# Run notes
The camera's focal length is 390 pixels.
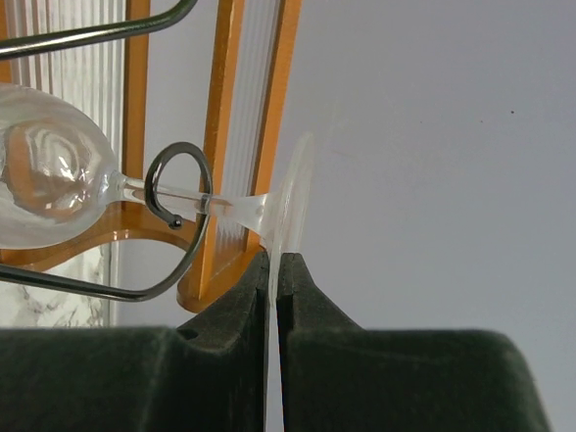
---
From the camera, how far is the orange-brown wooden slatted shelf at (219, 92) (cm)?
21.9 cm
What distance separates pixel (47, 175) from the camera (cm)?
13.3 cm
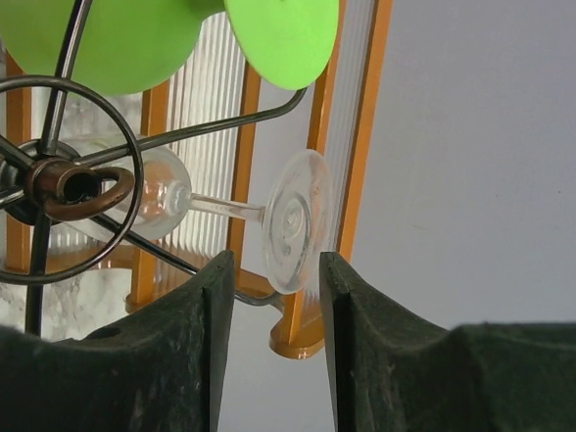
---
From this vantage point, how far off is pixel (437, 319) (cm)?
50.9 cm
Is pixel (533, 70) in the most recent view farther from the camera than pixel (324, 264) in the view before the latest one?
No
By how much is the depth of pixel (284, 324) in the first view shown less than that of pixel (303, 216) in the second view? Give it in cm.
11.4 cm
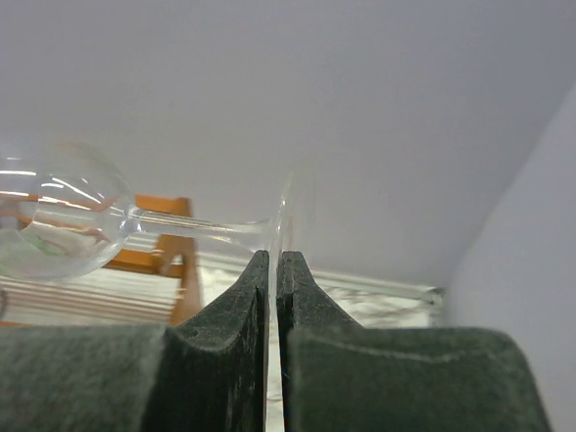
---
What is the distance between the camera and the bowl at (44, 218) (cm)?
17.2 cm
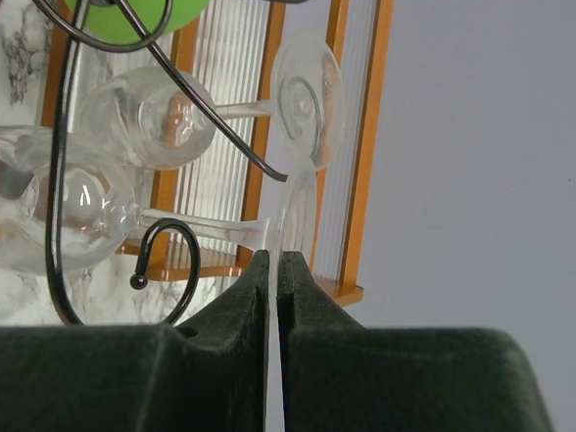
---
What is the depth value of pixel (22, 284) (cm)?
40.7 cm
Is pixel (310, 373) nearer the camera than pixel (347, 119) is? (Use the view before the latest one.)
Yes
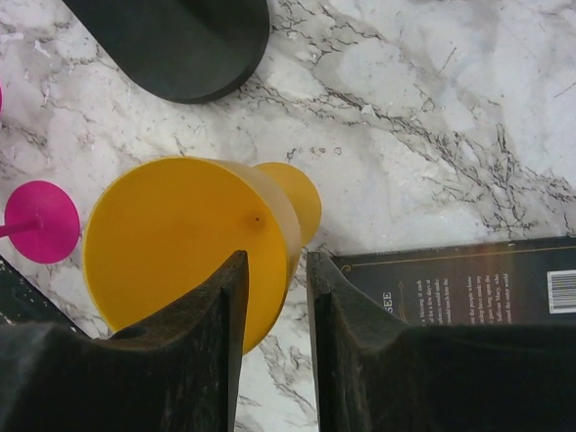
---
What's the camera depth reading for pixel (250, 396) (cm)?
33.6 cm
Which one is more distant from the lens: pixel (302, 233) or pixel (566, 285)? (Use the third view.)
Pixel (302, 233)
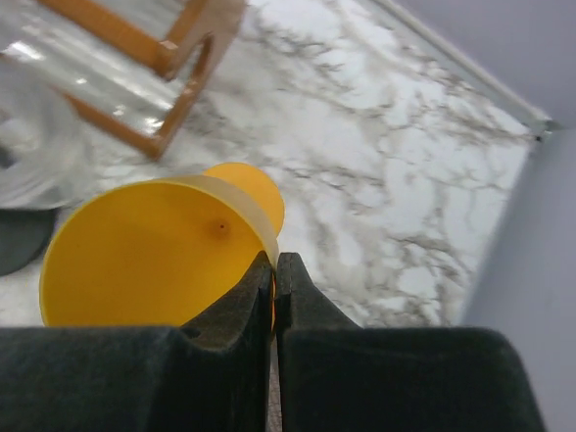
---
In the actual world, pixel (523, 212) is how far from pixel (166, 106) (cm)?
49.0 cm
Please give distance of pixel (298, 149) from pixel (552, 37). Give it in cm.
32.5 cm
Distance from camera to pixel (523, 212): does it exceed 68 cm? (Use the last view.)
No
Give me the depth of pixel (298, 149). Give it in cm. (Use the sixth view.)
45.3 cm
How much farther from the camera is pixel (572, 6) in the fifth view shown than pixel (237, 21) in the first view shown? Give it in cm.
3.8 cm
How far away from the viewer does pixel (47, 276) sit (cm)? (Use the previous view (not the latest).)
35.2 cm
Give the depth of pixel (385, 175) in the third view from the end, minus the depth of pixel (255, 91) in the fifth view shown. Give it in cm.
25.5 cm
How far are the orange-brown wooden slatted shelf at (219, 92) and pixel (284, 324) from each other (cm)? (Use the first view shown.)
17.0 cm
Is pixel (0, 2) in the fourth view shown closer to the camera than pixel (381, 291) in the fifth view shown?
No
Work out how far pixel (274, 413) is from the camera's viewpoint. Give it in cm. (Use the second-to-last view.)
33.4 cm
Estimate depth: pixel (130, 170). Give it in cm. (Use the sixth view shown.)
40.8 cm
